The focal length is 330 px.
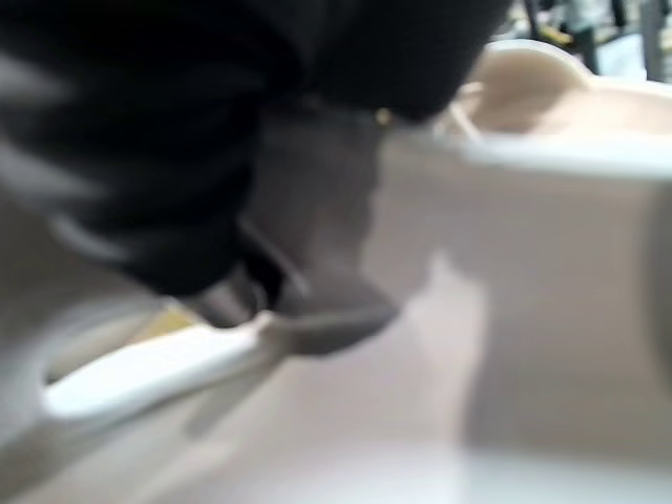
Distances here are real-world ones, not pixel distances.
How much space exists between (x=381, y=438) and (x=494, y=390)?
3.3cm

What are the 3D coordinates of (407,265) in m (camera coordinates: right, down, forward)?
(0.023, -0.001, 0.088)

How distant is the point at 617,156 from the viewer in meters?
0.07

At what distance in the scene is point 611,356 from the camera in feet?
0.26

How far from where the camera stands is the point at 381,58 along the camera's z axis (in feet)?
0.21

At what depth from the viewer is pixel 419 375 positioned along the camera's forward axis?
0.305 feet

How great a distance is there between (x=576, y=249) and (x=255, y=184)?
7.7 centimetres

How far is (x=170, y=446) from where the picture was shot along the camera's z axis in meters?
0.10

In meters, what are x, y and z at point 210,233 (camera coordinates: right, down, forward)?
(-0.023, -0.007, 0.068)

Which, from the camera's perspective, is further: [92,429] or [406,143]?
[92,429]

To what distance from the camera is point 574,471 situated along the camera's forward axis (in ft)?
0.27

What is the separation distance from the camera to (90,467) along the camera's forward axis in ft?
0.32

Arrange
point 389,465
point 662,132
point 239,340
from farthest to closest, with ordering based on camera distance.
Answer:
point 662,132 > point 239,340 > point 389,465

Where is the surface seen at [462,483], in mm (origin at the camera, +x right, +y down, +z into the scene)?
(36, 55, 84)

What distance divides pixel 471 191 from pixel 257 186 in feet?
0.17

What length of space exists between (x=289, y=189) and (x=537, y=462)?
3.67 inches

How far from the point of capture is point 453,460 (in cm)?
8.7

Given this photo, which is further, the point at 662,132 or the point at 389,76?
the point at 662,132

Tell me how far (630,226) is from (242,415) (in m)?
0.11

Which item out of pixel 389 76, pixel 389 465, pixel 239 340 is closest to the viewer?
pixel 389 76

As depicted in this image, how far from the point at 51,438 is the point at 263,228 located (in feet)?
0.30

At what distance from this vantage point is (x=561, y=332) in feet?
0.27

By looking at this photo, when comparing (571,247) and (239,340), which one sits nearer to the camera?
(571,247)
